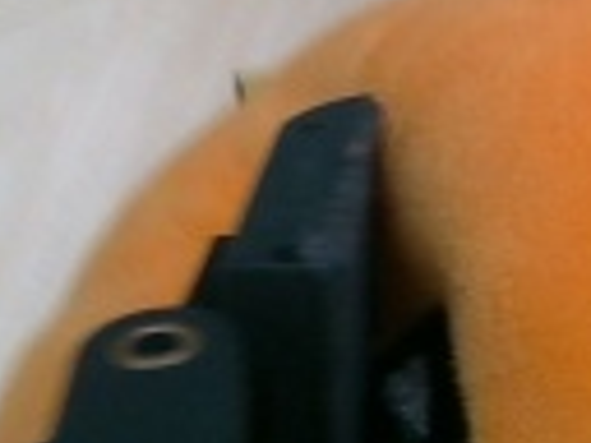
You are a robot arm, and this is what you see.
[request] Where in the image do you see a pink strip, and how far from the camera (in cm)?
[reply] Not visible
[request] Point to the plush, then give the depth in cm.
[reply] (588, 89), 11 centimetres
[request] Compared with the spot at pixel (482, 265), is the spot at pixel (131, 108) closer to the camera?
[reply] No
